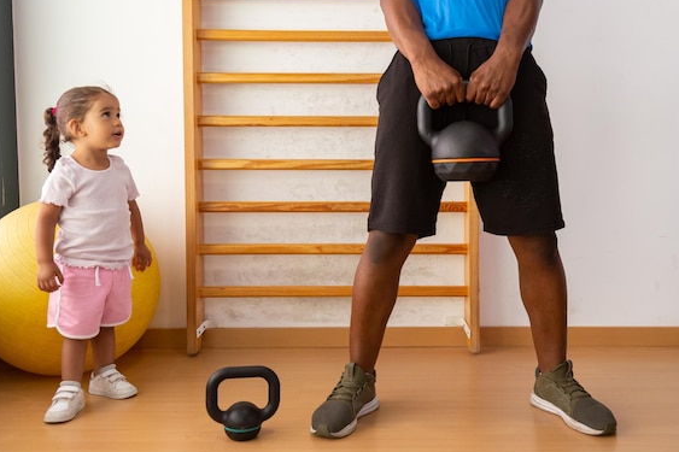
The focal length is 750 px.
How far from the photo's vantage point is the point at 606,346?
2.87 m

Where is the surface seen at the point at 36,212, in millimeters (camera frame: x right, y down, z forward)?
(-972, -43, 2392)

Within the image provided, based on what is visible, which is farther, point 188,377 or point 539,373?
point 188,377

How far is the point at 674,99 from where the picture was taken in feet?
9.37

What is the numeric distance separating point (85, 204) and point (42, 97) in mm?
879

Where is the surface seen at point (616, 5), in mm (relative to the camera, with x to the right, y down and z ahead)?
(1049, -835, 2830)

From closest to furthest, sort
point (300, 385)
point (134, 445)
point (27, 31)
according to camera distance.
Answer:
point (134, 445), point (300, 385), point (27, 31)

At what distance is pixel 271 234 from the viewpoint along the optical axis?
2.89 meters

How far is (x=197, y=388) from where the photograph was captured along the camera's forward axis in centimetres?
233

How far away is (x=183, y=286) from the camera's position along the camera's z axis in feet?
9.49

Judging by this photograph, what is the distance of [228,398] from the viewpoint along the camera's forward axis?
220 cm

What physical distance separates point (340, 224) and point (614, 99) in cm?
115

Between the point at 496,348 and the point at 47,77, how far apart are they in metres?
2.00

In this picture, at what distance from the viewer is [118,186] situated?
2274 mm

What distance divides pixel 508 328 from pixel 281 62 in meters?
1.34

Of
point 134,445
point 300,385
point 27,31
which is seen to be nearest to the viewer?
point 134,445

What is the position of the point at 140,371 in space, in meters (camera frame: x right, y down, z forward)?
(-0.68, 0.50, 2.55)

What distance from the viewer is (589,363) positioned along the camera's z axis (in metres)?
2.61

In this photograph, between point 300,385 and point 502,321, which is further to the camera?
point 502,321

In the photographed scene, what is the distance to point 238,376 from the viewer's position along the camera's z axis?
182cm

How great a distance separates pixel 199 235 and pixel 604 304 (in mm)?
1570

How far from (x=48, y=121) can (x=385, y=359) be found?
139cm

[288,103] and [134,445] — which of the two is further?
[288,103]
